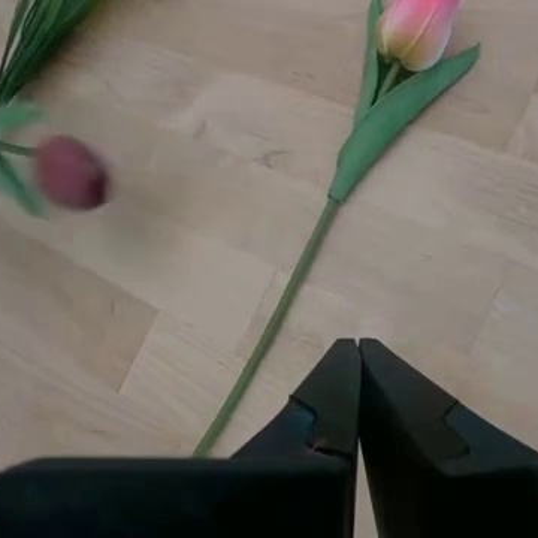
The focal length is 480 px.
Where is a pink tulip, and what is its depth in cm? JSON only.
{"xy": [416, 27], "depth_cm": 21.7}
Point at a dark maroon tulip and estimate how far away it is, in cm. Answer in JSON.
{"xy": [70, 171], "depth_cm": 23.7}
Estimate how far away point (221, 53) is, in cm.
28.6
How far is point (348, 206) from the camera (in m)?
0.241
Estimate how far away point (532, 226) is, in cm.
21.4
